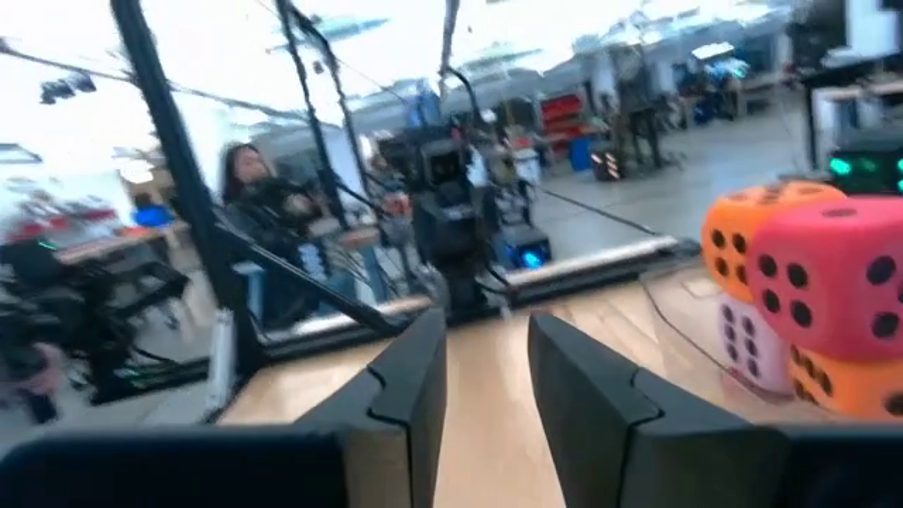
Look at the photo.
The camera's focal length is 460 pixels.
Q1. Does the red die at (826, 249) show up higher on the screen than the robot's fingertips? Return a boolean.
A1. True

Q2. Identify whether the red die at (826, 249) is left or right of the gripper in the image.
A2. Right

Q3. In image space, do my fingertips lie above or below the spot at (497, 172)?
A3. Below

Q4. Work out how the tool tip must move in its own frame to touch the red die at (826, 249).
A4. 20.9 cm to the right, 3.6 cm down, 15.4 cm forward

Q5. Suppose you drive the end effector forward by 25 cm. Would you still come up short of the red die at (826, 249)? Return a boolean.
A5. False

